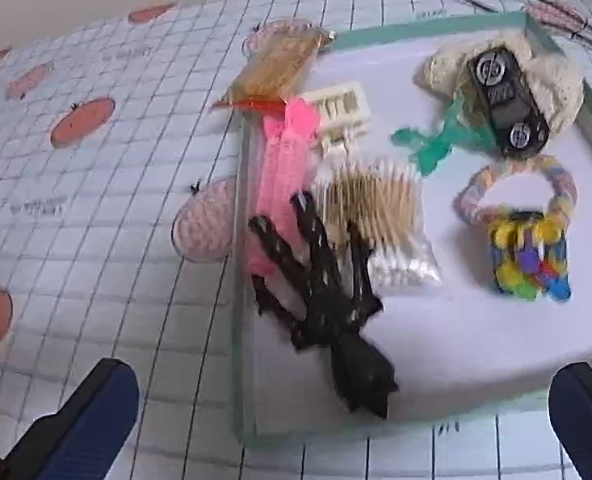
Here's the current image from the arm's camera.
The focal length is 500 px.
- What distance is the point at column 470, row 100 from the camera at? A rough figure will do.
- 29 centimetres
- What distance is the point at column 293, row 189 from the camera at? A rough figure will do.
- 27 centimetres
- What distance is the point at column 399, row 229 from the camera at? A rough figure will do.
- 24 centimetres
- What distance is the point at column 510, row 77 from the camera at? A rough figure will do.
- 26 centimetres
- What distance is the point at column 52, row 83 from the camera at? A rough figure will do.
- 50 centimetres
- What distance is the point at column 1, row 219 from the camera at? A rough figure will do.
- 37 centimetres
